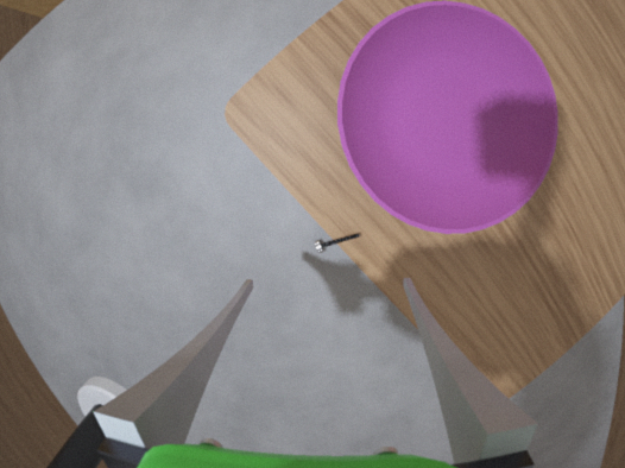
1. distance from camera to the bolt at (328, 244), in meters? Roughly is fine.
0.26 meters
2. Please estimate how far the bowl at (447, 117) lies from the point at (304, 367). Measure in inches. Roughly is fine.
9 inches
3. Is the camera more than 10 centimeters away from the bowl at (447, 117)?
yes
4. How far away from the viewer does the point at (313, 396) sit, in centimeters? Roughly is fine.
30 centimeters
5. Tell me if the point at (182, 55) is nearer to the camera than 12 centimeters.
no
